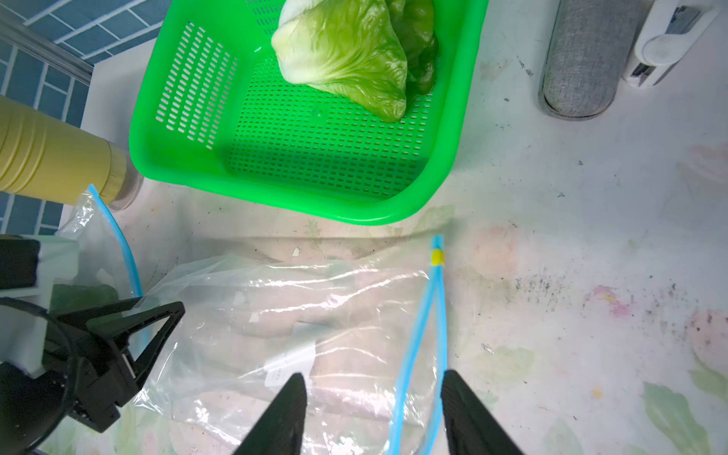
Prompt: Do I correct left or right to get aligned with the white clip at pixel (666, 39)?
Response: Right, that's it.

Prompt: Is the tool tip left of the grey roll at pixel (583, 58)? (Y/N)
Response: Y

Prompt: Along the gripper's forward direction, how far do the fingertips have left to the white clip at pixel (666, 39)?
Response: Around 18.6 centimeters forward.

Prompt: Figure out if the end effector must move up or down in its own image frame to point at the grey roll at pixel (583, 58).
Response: The answer is up.

